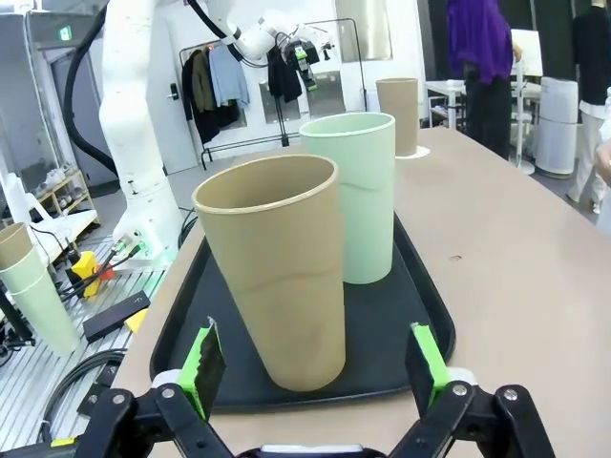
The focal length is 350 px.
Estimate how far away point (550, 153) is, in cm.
236.3
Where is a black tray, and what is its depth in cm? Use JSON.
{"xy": [383, 307], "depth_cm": 31.3}
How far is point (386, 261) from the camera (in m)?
0.34
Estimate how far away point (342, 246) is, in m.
0.21
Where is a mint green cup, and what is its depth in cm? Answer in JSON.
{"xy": [357, 140], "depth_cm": 26.1}
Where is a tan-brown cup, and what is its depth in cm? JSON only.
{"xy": [270, 218], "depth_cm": 16.2}
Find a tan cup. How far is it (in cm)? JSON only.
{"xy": [15, 243], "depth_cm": 40.5}
